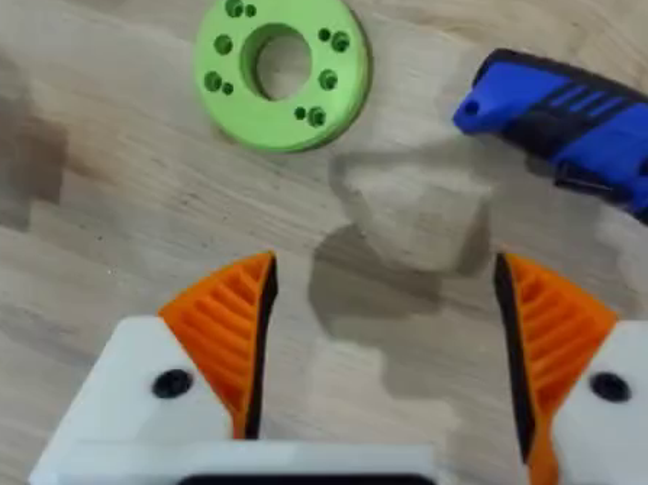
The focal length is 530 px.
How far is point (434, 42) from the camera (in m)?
0.275
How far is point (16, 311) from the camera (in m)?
0.327
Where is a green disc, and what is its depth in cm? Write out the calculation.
Position in the image: (261, 13)
Edge pixels: (194, 69), (367, 69)
Size in the image = 367 − 194 = 173 px
Real size ≈ 8.9 cm
Depth = focal length × real size ÷ size in the image = 530 × 8.9 ÷ 173 = 27.3 cm
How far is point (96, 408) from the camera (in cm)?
12.2
